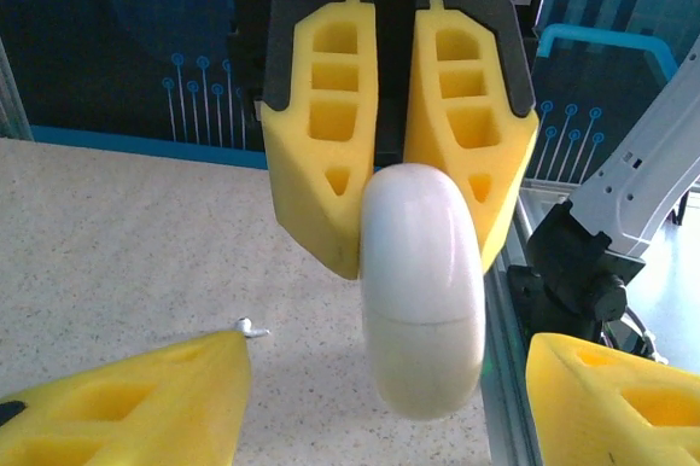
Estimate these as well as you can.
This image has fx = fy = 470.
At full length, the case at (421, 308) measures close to five centimetres.
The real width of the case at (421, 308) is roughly two centimetres.
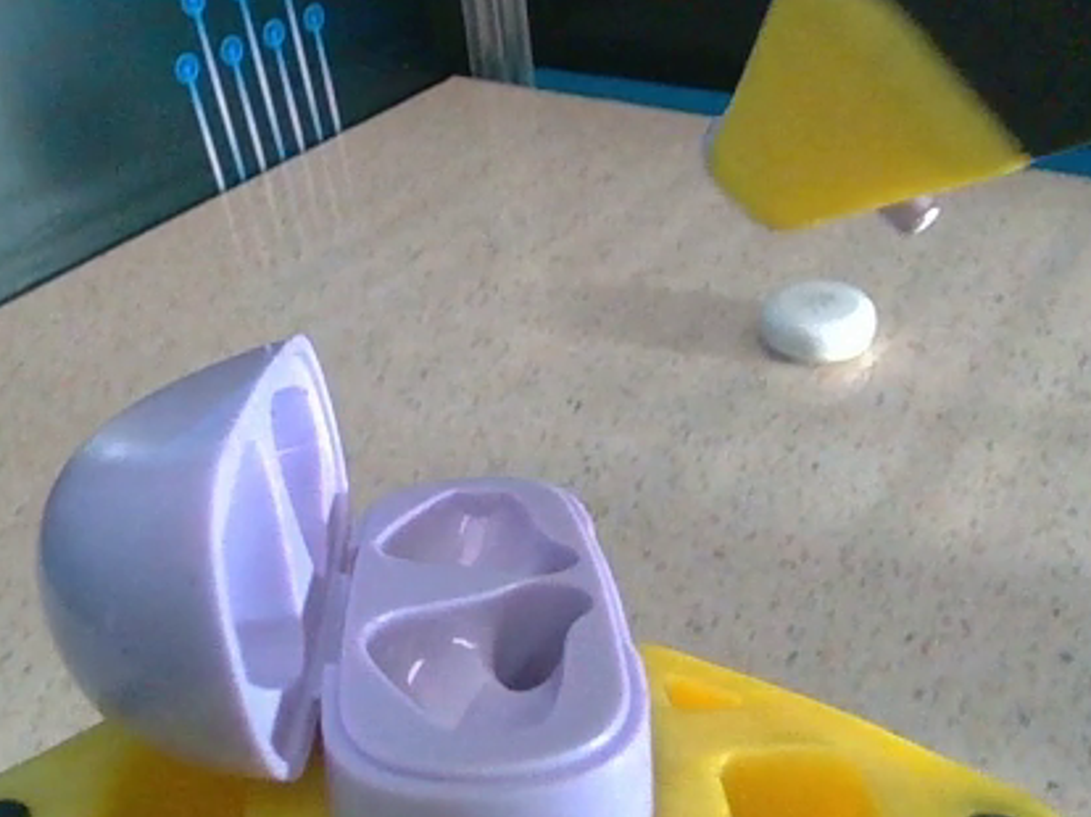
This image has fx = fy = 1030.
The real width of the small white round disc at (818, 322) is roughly five centimetres.
